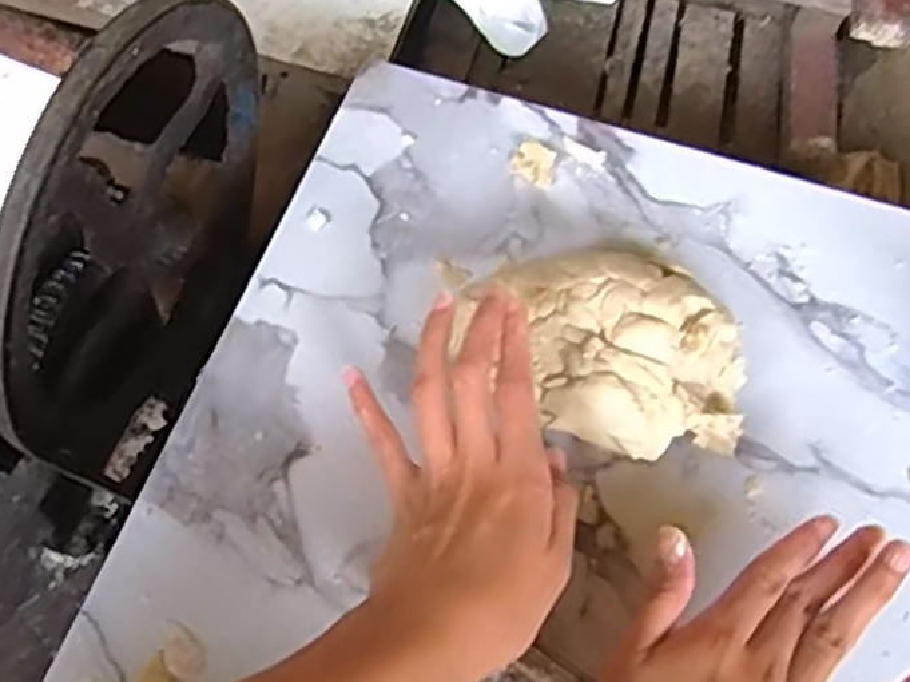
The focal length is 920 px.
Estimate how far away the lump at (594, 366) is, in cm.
44.9
